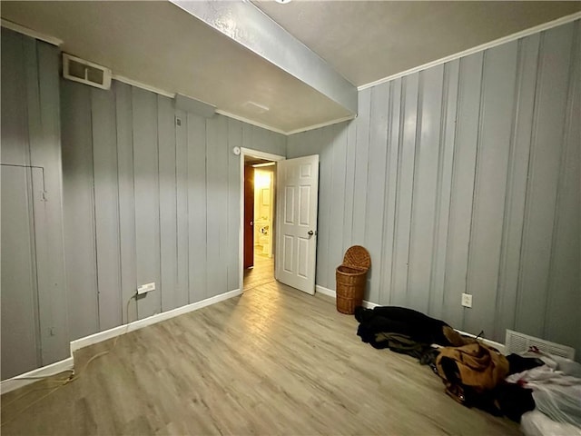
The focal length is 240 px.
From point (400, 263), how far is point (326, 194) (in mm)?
1305

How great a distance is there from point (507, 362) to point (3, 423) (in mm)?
3178

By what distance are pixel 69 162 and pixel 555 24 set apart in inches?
156

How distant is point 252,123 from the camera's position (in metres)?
3.30

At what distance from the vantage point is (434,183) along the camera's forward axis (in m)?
2.39

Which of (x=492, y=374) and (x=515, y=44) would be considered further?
(x=515, y=44)

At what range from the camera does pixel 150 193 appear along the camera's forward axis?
2439 millimetres

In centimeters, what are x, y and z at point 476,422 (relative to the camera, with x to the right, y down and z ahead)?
(113, 125, 144)

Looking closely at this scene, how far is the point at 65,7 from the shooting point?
1388 mm

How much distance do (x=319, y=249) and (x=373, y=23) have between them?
256 centimetres

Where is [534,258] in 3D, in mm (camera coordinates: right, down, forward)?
(1966, 326, 1902)

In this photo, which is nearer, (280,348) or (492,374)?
(492,374)

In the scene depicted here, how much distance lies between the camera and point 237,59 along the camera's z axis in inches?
71.9

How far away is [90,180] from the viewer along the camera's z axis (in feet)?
6.80

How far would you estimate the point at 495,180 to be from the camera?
2.06m

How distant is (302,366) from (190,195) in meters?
2.10

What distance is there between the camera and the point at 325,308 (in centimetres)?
296

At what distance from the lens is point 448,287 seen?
2324 millimetres

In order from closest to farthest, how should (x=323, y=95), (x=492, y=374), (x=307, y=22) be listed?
(x=492, y=374) < (x=307, y=22) < (x=323, y=95)

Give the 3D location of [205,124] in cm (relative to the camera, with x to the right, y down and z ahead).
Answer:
(-101, -111, 281)

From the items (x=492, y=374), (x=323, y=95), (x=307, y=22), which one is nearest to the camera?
(x=492, y=374)

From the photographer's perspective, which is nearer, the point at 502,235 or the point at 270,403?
the point at 270,403

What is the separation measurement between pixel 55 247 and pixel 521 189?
3677 millimetres
